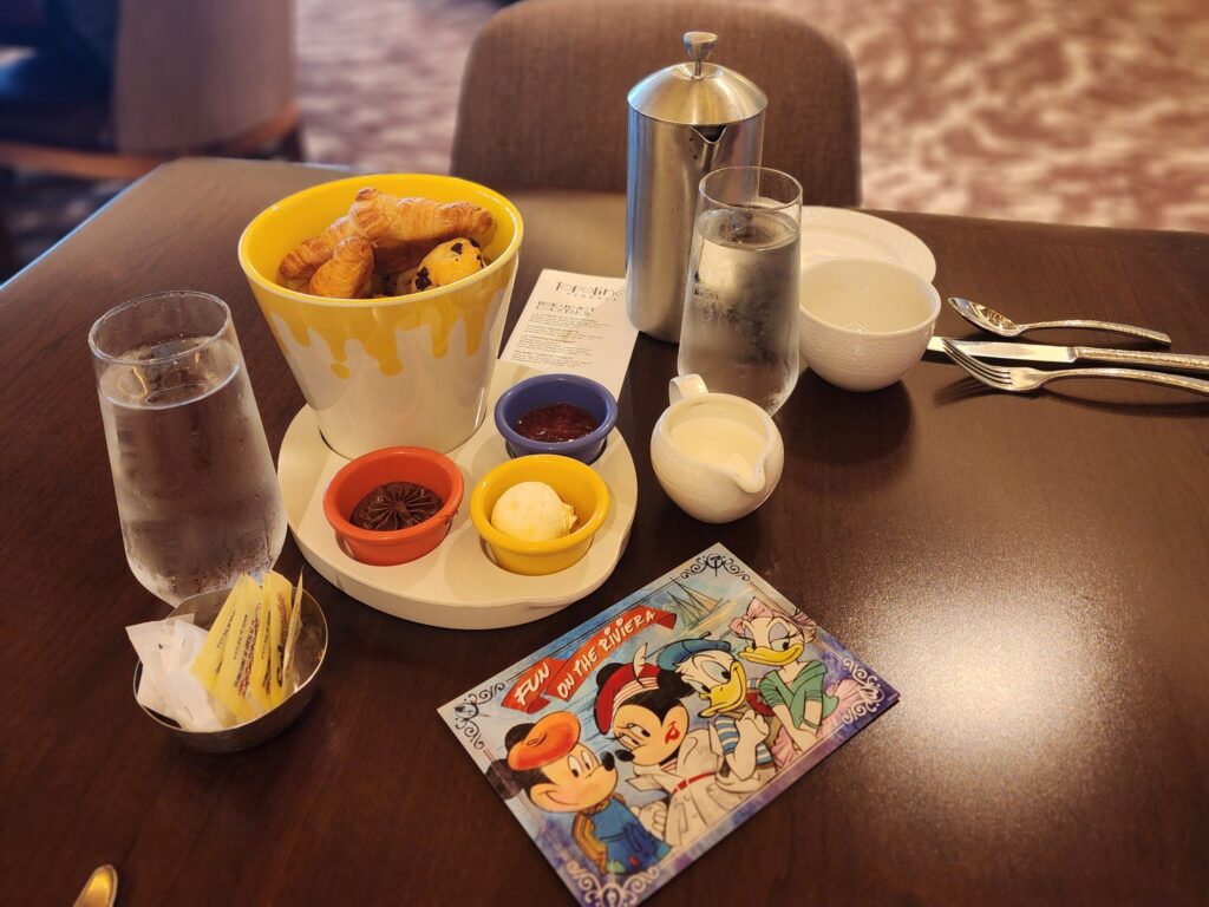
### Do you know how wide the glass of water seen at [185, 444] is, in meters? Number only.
0.076

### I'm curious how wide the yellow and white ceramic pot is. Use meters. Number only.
0.160

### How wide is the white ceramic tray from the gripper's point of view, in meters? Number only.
0.172

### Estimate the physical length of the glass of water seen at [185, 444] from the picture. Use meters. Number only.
0.145

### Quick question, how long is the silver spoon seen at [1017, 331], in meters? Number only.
0.147

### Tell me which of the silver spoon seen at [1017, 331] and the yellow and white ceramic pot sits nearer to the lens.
yellow and white ceramic pot

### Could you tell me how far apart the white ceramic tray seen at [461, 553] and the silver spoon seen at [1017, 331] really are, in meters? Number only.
0.412

